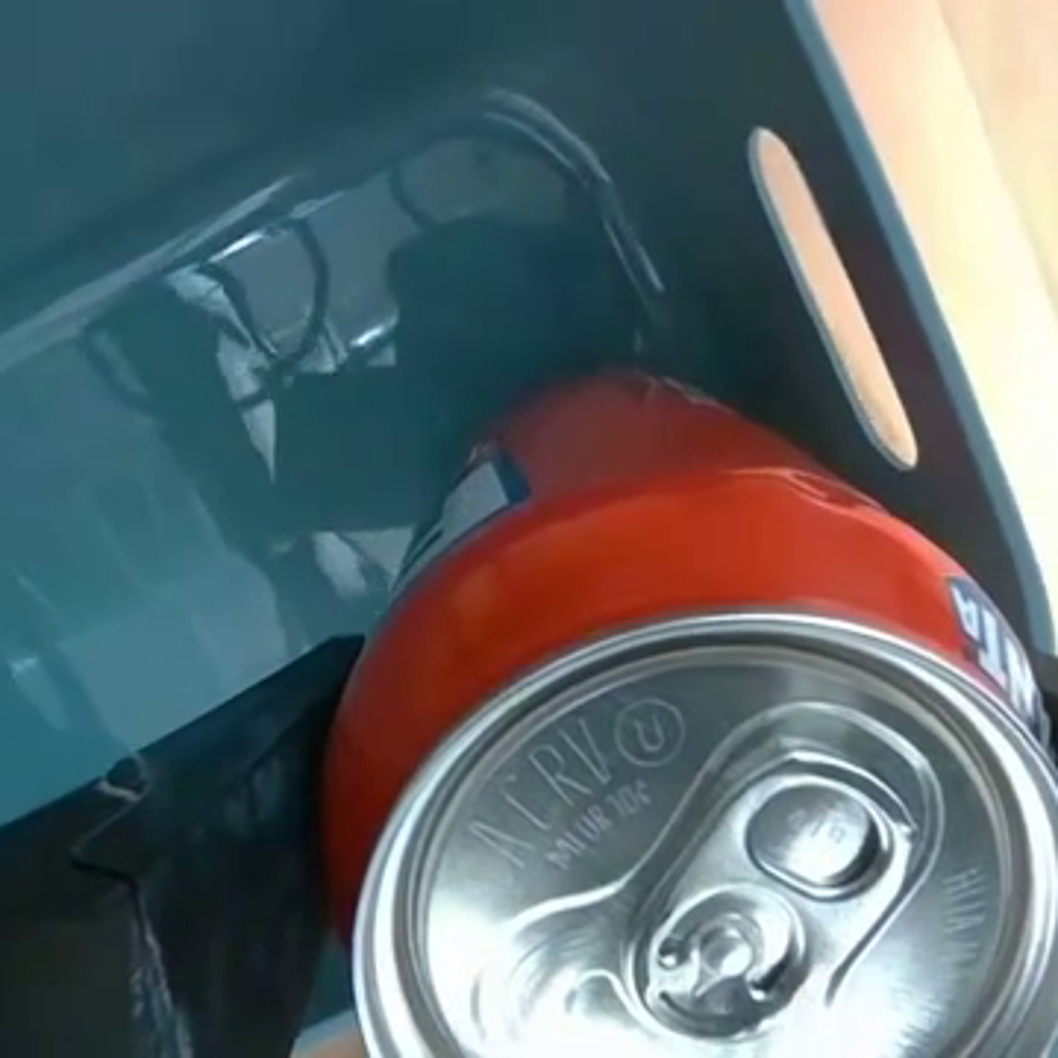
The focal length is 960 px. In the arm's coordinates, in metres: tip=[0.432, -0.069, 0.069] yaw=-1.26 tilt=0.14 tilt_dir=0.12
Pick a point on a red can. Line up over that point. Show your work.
Red can: pixel (642, 512)
Spot straight below the gripper: (690, 689)
Error right in the picture: about -0.008 m
Error up in the picture: about 0.027 m
Picture right, in the arm's axes = (cos(yaw), sin(yaw)) = (cos(-1.26), sin(-1.26)) = (0.306, -0.952)
Picture up, in the arm's axes = (-sin(yaw), cos(yaw)) = (0.952, 0.306)
Move = error right * picture right + error up * picture up = -0.008 * (0.306, -0.952) + 0.027 * (0.952, 0.306) = (0.023, 0.016) m
Target = tip + move = (0.432, -0.069) + (0.023, 0.016) = (0.455, -0.053) m
Length of the move = sqrt(0.023^2 + 0.016^2) = 0.028 m
Already lined up (within 0.02 m)? 0.028 >= 0.02, so no
